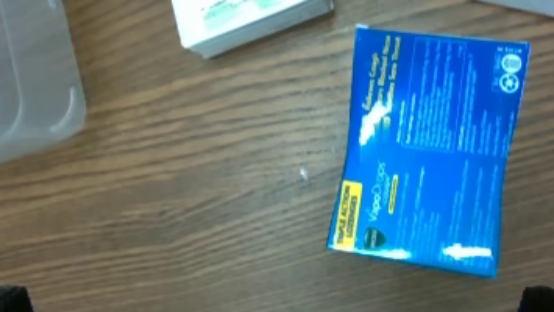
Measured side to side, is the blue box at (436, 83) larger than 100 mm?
nope
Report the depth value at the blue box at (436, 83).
24.0 cm
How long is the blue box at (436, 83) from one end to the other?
10.8 cm
